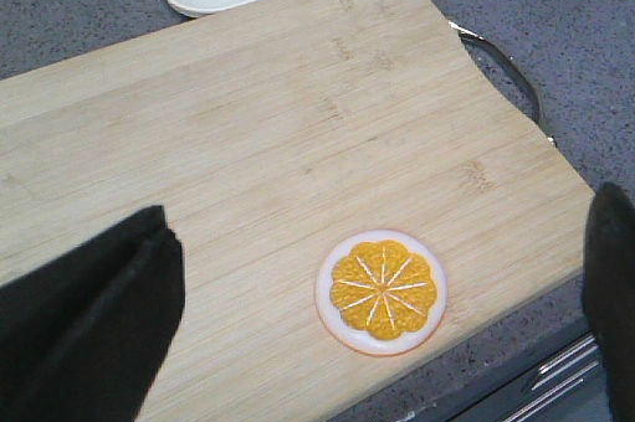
The orange slice located at (382, 286) is roughly 5.8 cm across.
The Euclidean distance from the cutting board located at (300, 119) to the orange slice located at (382, 286) measures 10.6 cm.
Between the orange slice located at (382, 286) and the cutting board, the one more in the foreground is the orange slice.
